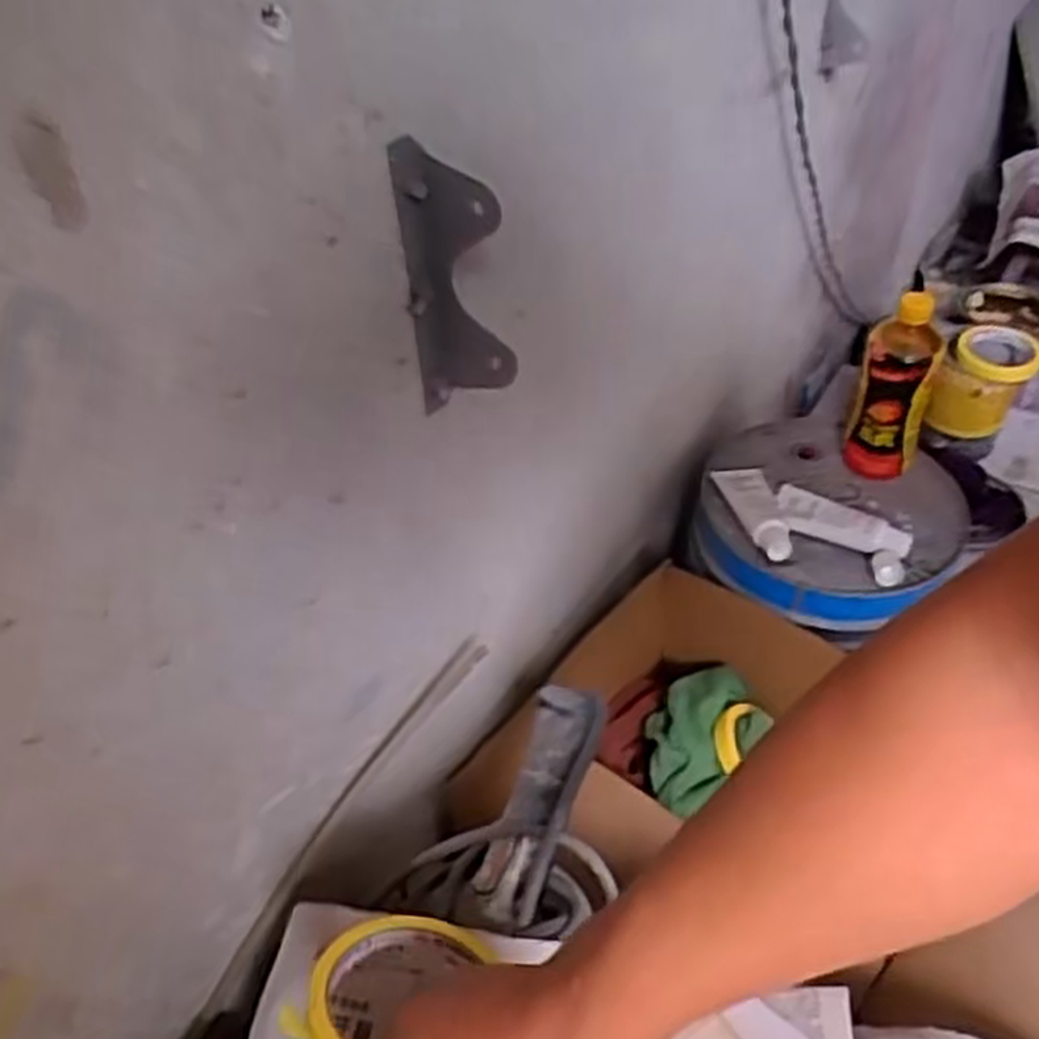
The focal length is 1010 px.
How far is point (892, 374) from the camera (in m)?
0.98
